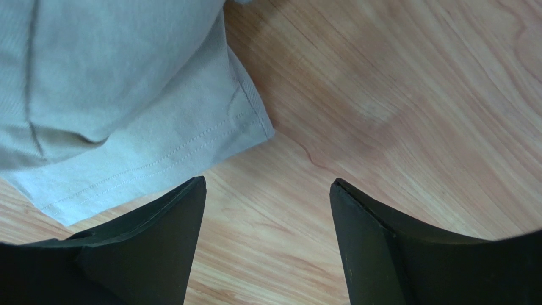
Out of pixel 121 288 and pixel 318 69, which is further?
pixel 318 69

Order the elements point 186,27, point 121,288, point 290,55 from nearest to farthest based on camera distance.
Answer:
point 121,288
point 186,27
point 290,55

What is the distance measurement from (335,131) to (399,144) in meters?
0.039

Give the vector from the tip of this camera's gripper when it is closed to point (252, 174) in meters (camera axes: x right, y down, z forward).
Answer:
(-0.009, -0.003, 0.025)

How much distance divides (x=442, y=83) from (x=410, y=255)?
10.6cm

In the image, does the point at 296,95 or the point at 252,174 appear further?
the point at 252,174

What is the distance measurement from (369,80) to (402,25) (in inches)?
1.07

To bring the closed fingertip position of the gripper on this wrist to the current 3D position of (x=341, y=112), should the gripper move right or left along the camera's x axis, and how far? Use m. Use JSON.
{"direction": "right", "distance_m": 0.040}

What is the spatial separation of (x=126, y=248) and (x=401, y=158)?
0.151 meters

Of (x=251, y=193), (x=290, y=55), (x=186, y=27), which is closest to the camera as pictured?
(x=186, y=27)

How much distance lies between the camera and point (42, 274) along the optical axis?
48mm

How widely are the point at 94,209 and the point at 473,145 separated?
0.812 feet

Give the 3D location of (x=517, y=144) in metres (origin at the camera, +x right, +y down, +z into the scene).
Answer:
(0.143, -0.004, 0.155)

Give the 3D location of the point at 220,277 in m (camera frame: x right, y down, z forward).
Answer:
(-0.043, 0.117, 0.253)

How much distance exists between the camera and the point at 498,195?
0.179m

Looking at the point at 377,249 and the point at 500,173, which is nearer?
the point at 377,249

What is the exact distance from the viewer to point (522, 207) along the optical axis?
186mm

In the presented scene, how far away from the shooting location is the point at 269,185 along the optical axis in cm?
18.0

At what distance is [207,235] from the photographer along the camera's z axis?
0.705 ft

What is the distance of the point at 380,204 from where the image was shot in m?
0.102

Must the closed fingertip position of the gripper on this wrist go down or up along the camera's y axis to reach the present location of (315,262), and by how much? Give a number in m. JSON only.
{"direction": "down", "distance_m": 0.077}

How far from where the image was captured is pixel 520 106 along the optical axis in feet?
0.461

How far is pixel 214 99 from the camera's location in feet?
0.462

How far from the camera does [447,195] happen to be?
18.0cm

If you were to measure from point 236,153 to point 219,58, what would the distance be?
0.059 meters

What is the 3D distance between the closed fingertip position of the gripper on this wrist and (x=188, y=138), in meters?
0.051

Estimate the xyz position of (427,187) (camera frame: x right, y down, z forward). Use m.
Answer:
(0.105, 0.023, 0.177)
